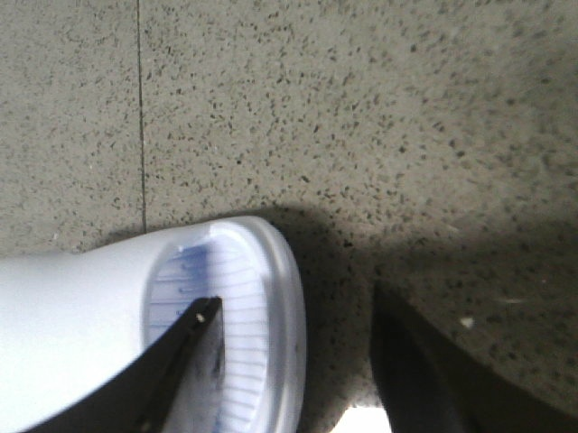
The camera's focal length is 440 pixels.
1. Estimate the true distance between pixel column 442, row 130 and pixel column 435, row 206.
roughly 2.6 cm
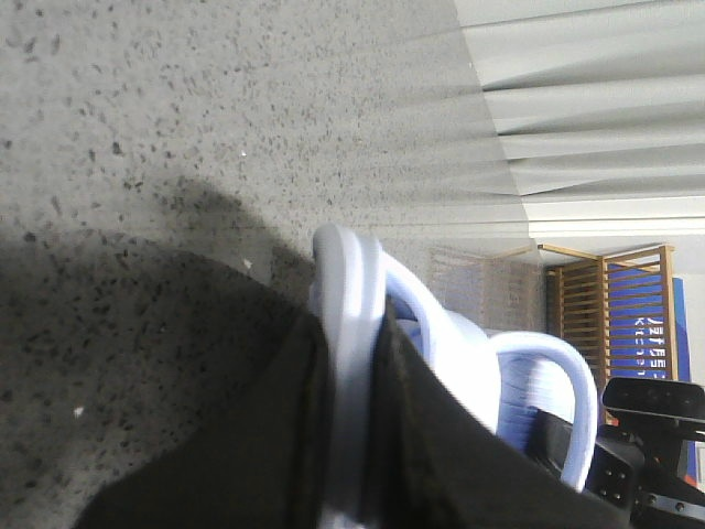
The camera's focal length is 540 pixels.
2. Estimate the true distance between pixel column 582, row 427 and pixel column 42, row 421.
roughly 25.6 cm
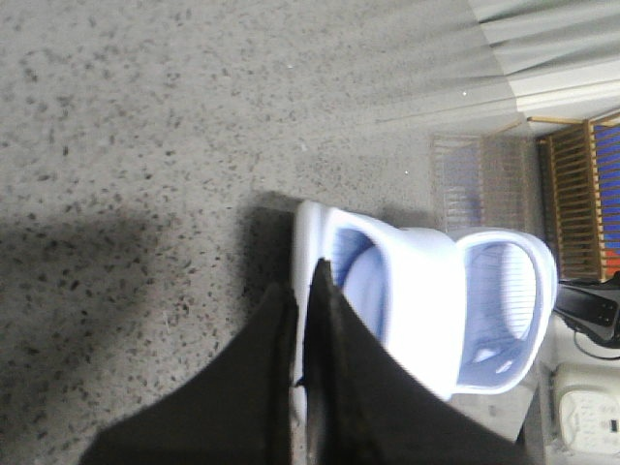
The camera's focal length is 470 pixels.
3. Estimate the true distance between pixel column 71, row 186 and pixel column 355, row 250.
roughly 13.0 cm
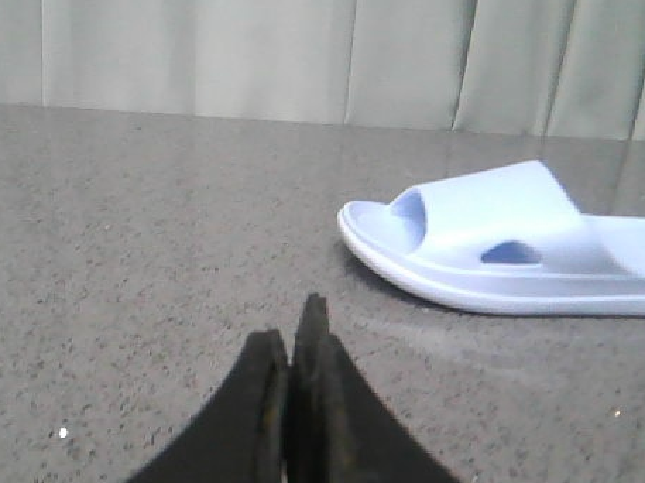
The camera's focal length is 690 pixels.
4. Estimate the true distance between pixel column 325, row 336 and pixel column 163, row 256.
roughly 30.3 cm
